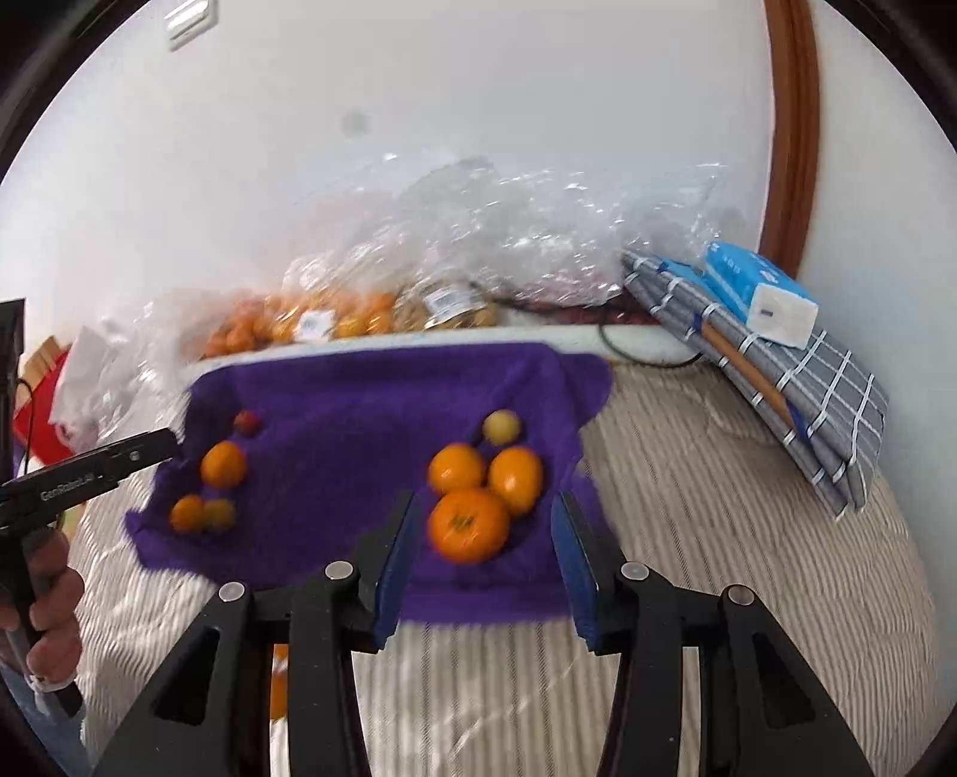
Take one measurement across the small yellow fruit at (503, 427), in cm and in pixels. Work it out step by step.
True span: about 2.8 cm
Edges: (482, 427), (521, 427)
Span in the image = 521 - 482 = 39 px
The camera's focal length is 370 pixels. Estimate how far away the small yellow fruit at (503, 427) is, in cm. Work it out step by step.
Distance from the camera = focal length * true span / span in the image = 370 * 2.8 / 39 = 26.6 cm
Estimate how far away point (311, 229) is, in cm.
39.3
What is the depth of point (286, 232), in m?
0.393
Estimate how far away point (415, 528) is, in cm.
10.0
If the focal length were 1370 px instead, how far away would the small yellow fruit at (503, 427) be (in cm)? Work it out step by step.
Distance from the camera = focal length * true span / span in the image = 1370 * 2.8 / 39 = 98.4 cm
